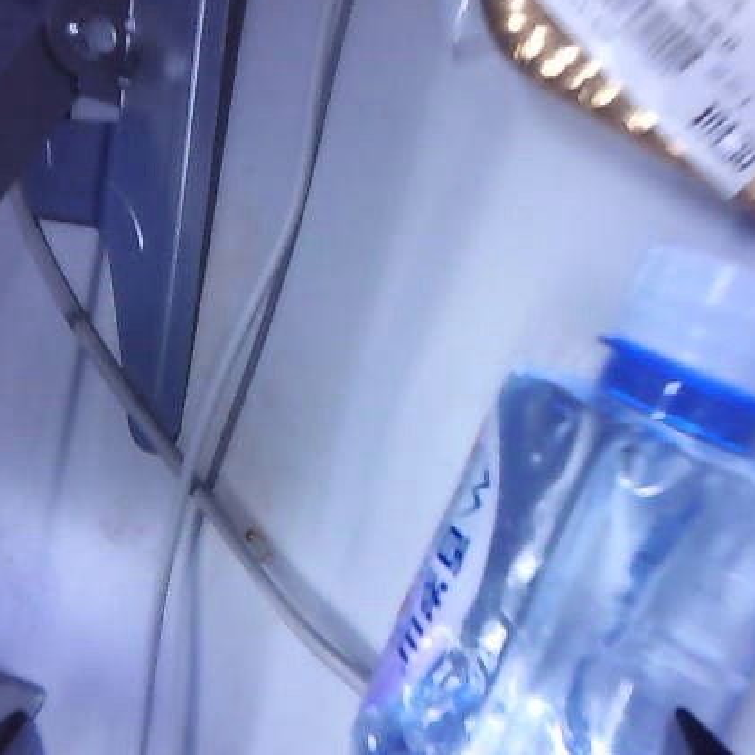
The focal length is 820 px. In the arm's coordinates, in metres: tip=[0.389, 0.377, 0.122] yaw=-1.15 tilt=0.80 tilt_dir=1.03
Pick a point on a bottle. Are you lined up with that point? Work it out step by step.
Bottle: at (624, 542)
Going straight down, the gripper lands at: (549, 625)
Gap right in the picture: about 0.012 m
Gap up in the picture: about 0.015 m
Picture right, in the arm's axes = (cos(yaw), sin(yaw)) = (cos(-1.15), sin(-1.15)) = (0.408, -0.913)
Picture up, in the arm's axes = (-sin(yaw), cos(yaw)) = (0.913, 0.408)
Move = gap right * picture right + gap up * picture up = 0.012 * (0.408, -0.913) + 0.015 * (0.913, 0.408) = (0.019, -0.005) m
New position = tip + move = (0.389, 0.377) + (0.019, -0.005) = (0.408, 0.372) m
Distance to move = sqrt(0.019^2 + (-0.005)^2) = 0.01965 m
Lined up (within 0.02 m)? 0.01965 < 0.02, so yes
